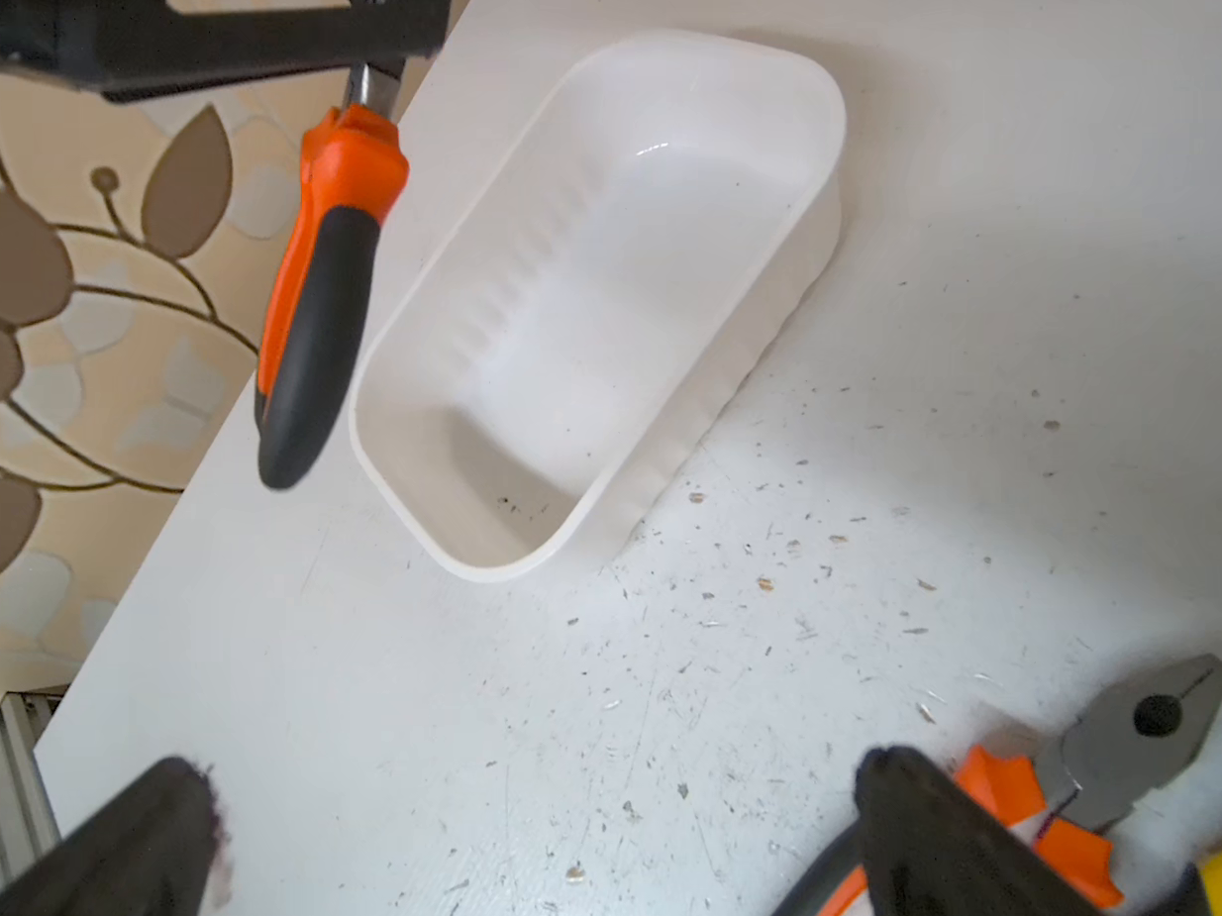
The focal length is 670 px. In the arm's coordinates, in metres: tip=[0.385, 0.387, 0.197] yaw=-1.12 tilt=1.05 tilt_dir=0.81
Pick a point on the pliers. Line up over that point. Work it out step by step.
Pliers: pixel (1132, 743)
Going straight down, the gripper lands at: (796, 797)
Error right in the image ≈ 0.095 m
Error up in the image ≈ 0.012 m
Image right, in the arm's axes = (cos(yaw), sin(yaw)) = (cos(-1.12), sin(-1.12)) = (0.436, -0.900)
Image up, in the arm's axes = (-sin(yaw), cos(yaw)) = (0.900, 0.436)
Move = error right × image right + error up × image up = 0.095 × (0.436, -0.900) + 0.012 × (0.900, 0.436) = (0.052, -0.080) m
New position = tip + move = (0.385, 0.387) + (0.052, -0.080) = (0.437, 0.307) m
Distance to move = √(0.052² + (-0.080)²) = 0.095 m
Lined up before moving (within 0.02 m)? 0.095 ≥ 0.02, so no
